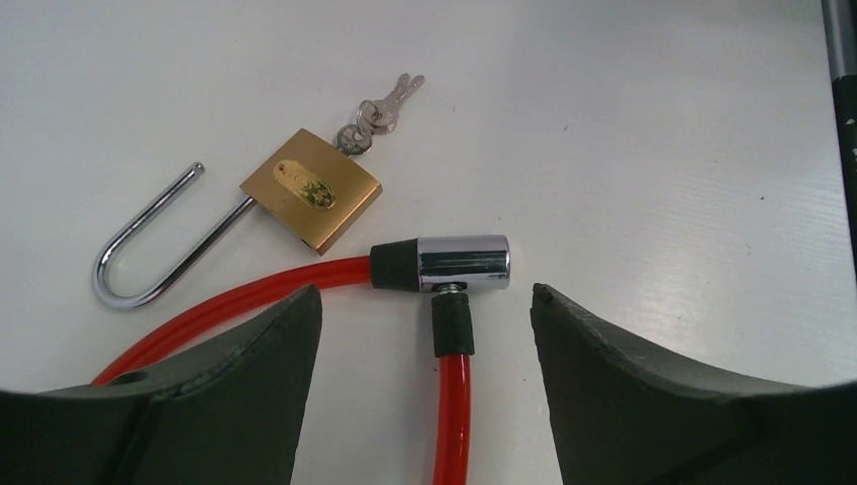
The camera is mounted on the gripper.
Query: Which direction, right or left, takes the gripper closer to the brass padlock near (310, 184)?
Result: left
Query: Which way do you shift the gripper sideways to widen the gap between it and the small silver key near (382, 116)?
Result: right
